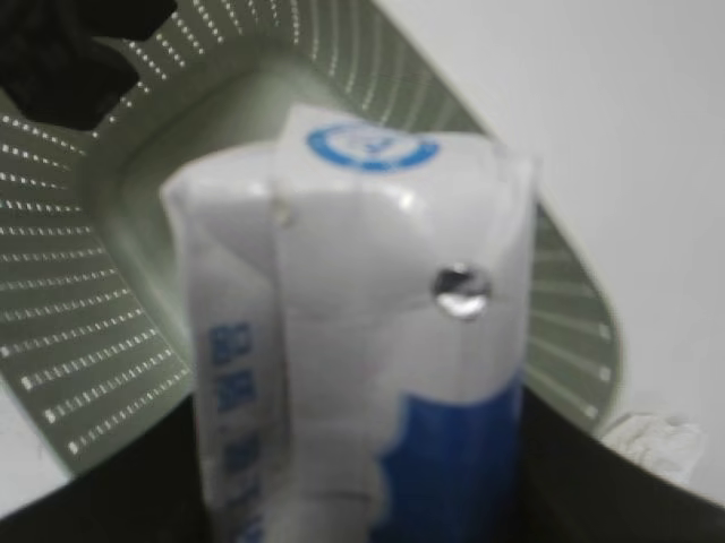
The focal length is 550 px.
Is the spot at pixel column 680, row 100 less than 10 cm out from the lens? no
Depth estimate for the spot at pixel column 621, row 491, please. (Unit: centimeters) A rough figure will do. about 6 cm
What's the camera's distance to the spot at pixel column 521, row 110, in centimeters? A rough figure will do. about 35 cm
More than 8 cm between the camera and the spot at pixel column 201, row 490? no
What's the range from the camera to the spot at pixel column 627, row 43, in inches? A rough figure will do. about 14 in
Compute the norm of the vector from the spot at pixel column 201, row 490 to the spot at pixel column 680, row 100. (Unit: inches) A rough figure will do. about 15 in
